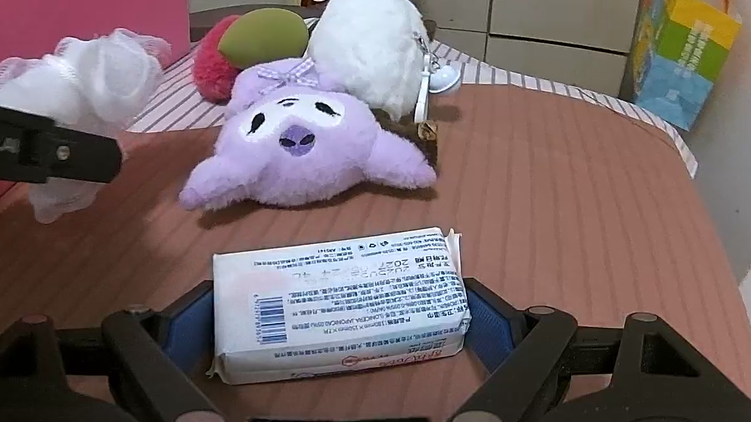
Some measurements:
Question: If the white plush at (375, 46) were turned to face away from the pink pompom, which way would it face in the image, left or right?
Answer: Right.

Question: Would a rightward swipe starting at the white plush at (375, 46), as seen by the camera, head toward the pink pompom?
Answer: No.

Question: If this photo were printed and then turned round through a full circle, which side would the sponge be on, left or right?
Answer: Left.

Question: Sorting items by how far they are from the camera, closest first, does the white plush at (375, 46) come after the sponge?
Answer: Yes.

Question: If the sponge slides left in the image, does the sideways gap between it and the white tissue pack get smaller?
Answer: No.

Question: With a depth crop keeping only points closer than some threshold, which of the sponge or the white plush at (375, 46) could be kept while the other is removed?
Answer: The sponge.

